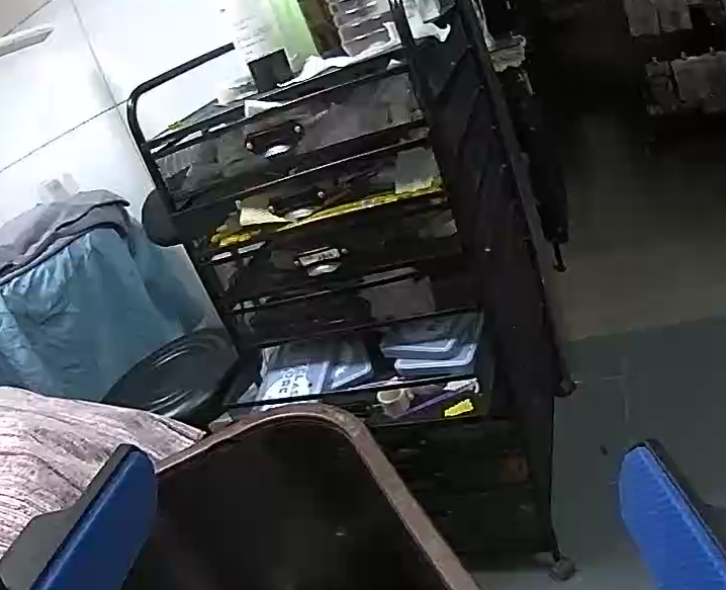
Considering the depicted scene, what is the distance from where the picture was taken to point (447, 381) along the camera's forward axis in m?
0.70

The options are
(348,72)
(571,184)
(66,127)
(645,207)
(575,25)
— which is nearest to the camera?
(348,72)

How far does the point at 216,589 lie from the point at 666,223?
1800 mm

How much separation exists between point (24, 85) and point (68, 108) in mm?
155

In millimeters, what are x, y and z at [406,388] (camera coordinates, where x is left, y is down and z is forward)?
(-51, 108, 721)

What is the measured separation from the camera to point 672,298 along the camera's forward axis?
1458mm

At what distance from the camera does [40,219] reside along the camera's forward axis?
1158 mm

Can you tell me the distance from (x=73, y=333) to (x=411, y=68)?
0.79m

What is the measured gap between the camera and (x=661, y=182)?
204.7cm

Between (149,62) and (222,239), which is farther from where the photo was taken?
(149,62)

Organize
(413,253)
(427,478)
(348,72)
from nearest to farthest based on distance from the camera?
1. (348,72)
2. (413,253)
3. (427,478)

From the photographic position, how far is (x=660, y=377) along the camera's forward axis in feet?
4.01

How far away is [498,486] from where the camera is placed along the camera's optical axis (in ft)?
2.63

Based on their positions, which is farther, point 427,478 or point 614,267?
point 614,267

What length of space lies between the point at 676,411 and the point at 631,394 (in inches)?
4.57

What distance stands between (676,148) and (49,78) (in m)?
2.25

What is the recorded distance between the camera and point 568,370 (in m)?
1.36

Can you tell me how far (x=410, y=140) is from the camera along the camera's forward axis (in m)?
0.62

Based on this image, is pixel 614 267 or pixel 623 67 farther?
pixel 623 67

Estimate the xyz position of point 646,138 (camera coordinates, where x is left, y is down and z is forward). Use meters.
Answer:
(-1.234, -0.684, 2.463)

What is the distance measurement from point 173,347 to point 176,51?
1.913 feet

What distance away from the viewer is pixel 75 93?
1.26m

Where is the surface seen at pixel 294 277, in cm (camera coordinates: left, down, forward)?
(8.2, -2.1, 75.0)
